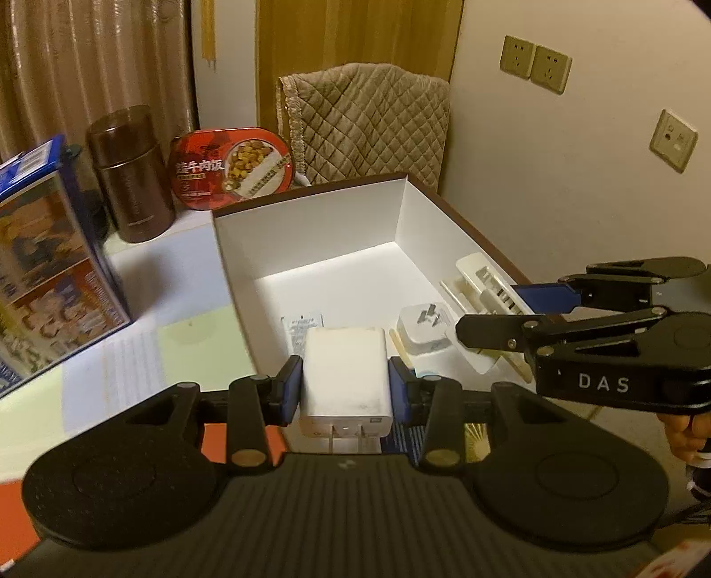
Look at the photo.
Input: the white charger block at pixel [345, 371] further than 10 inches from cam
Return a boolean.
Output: false
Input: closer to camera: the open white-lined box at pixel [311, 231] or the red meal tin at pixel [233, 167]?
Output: open white-lined box
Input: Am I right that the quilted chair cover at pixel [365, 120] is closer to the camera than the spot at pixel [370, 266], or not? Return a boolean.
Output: false
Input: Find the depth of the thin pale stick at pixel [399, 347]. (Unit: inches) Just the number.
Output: 13.9
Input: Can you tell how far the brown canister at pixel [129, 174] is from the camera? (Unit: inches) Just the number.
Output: 14.7
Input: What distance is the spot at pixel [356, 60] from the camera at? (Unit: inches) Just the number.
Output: 21.9
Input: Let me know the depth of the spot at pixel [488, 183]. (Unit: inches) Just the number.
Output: 29.9
